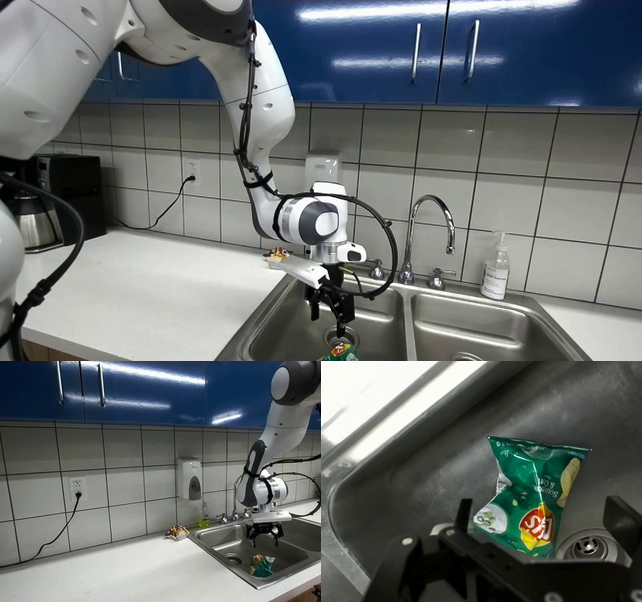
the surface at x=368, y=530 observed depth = 27 cm.
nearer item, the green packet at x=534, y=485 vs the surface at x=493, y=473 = The green packet at x=534, y=485.
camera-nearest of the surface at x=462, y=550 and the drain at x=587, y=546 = The surface at x=462, y=550.
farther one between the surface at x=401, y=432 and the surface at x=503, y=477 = The surface at x=503, y=477.
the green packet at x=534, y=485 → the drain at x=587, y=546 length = 17 cm.
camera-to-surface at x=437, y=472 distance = 34 cm.
